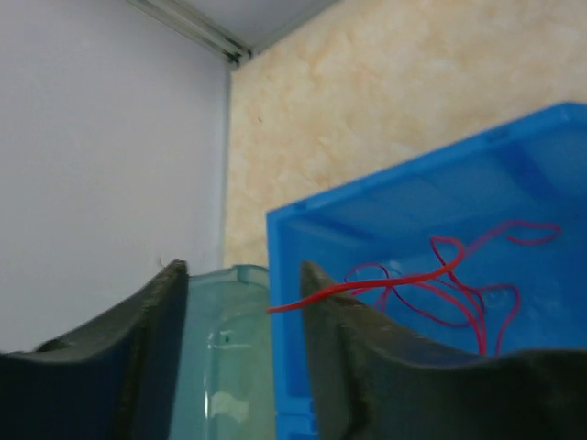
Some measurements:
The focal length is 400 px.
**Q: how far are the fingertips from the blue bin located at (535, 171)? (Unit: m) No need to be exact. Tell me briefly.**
Measured from the fingertips, the blue bin located at (535, 171) is 0.20 meters away.

